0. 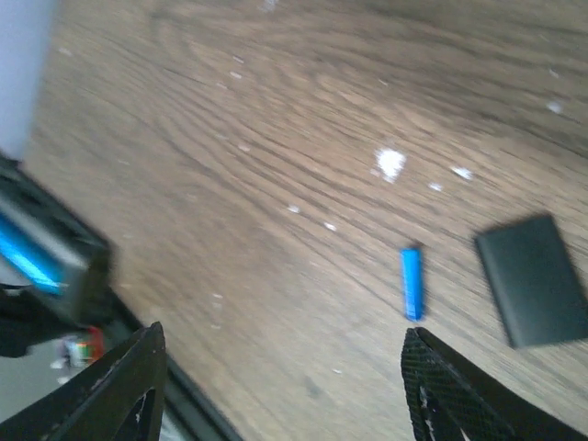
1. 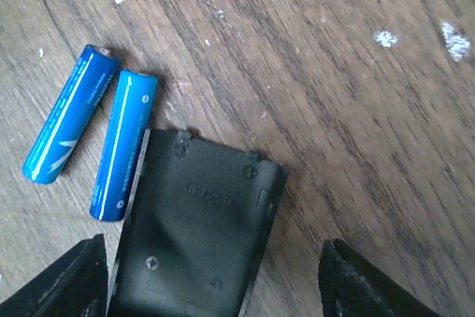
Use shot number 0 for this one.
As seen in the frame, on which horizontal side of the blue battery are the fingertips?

Left

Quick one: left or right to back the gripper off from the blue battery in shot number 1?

Right

